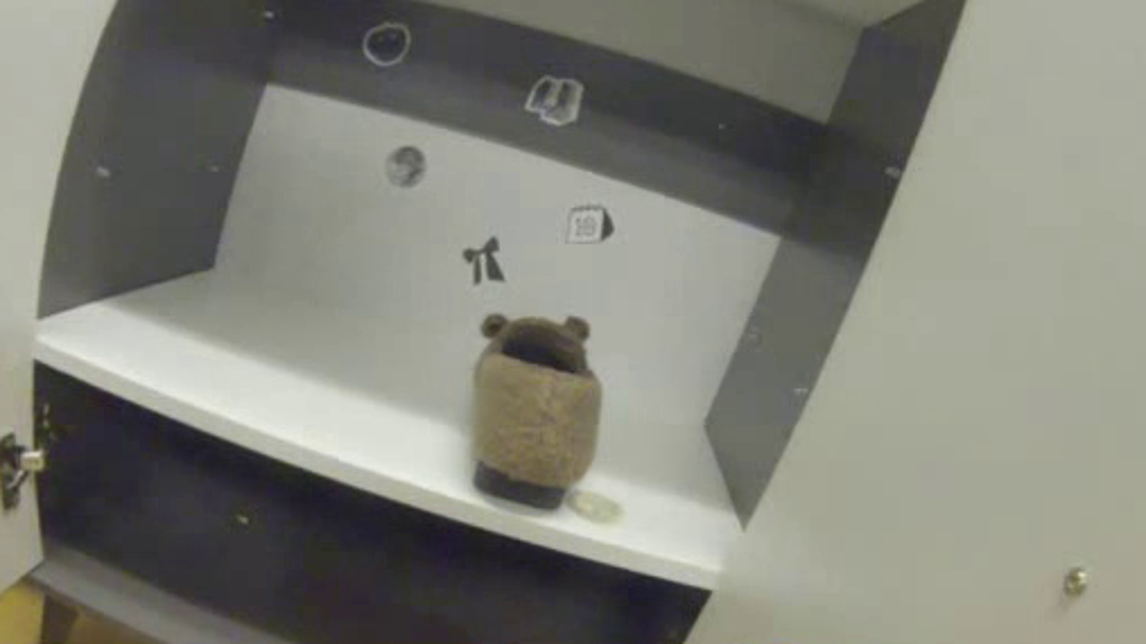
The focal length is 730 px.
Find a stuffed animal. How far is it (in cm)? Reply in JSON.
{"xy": [532, 412], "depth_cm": 39.5}
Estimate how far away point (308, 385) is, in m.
0.457
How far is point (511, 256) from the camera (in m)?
0.628
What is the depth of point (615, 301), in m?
0.643
